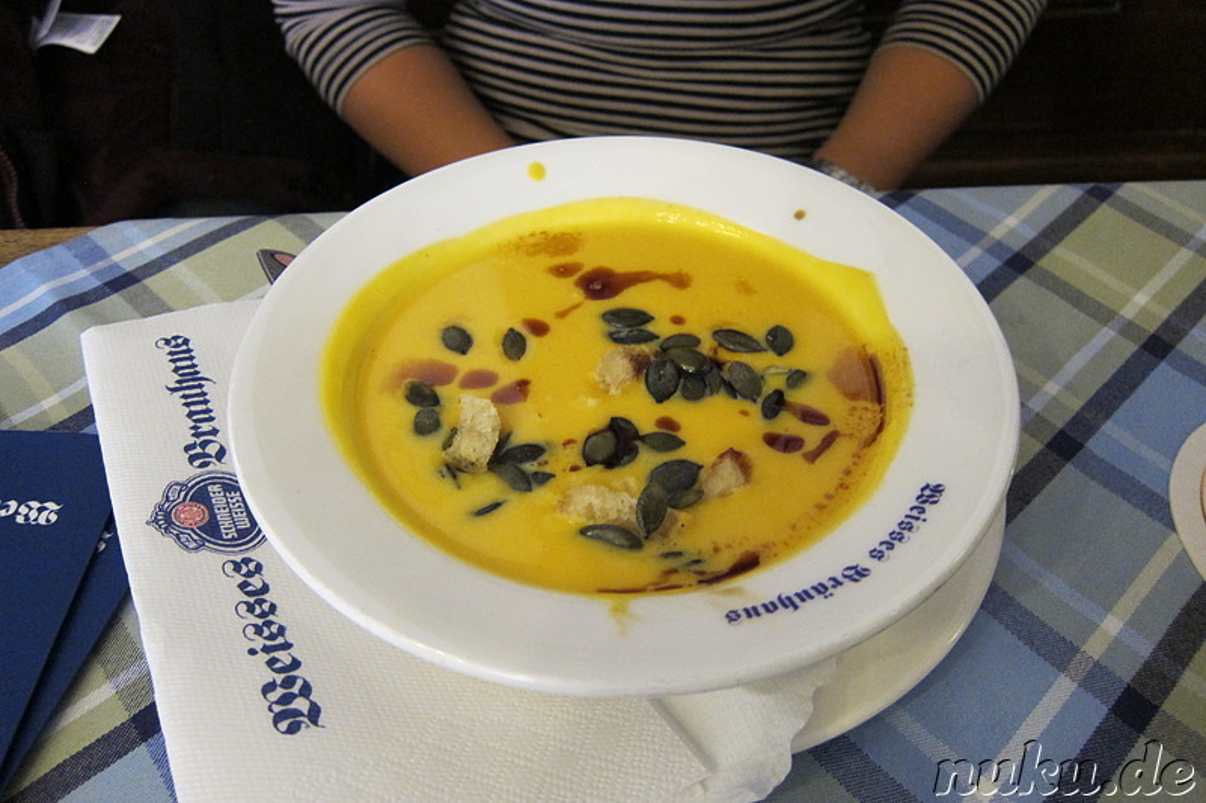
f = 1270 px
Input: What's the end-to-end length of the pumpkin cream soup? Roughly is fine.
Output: I'd guess 17 cm.
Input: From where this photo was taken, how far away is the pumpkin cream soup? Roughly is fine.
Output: Maybe 38 cm.
